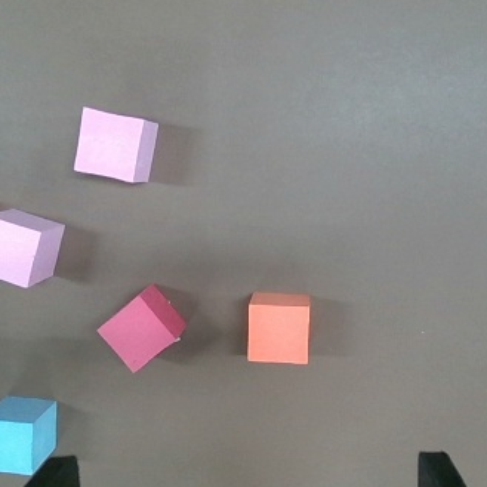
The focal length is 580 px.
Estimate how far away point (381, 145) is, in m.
0.602
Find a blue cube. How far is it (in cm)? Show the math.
Pixel: (19, 427)
Edge pixels: (18, 397), (18, 472)
Size in pixels = 472 - 397 = 75 px
Actual size ≈ 8.2 cm
Depth = focal length · actual size / size in pixels = 580 · 8.2 / 75 = 63.4 cm
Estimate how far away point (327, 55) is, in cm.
58.9
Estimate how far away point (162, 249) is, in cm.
62.7
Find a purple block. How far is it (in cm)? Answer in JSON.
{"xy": [19, 244], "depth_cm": 56.7}
